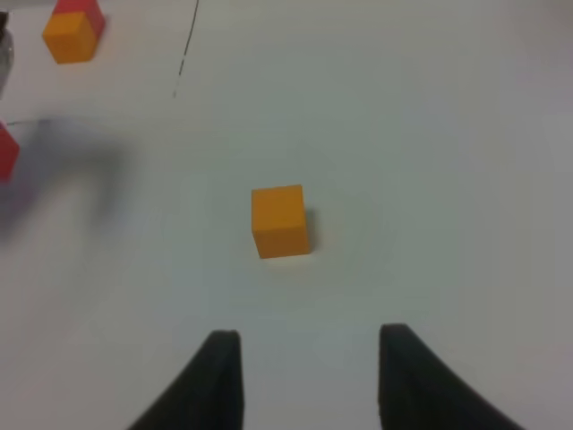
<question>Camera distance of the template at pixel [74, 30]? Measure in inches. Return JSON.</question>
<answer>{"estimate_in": 23.2}</answer>
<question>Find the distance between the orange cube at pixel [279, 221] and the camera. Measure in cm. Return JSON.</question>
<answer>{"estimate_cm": 39.0}</answer>
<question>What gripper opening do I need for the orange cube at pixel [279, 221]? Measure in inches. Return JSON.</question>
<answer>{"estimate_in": 1.6}</answer>
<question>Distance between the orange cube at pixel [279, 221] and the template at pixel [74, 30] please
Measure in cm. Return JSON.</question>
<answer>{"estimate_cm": 36.3}</answer>
